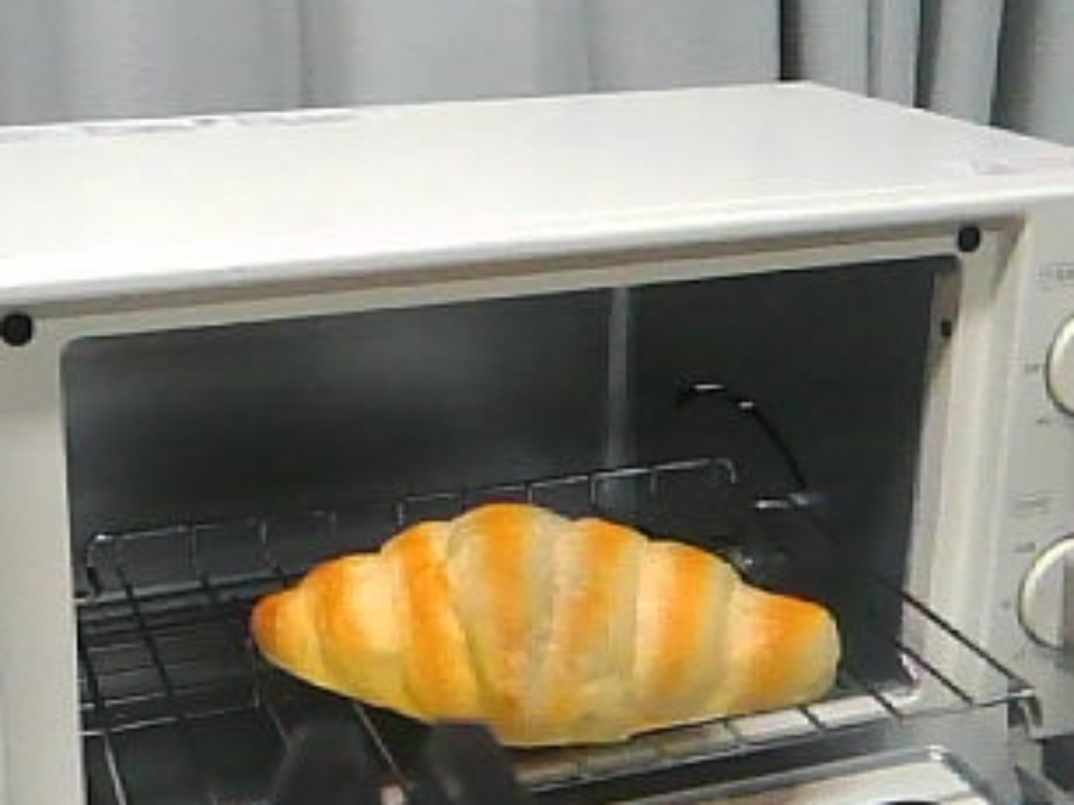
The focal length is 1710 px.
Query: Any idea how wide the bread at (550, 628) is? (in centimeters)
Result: 6.0 centimeters
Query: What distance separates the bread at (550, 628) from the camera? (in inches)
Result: 17.3 inches
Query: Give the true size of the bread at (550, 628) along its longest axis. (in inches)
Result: 5.7 inches
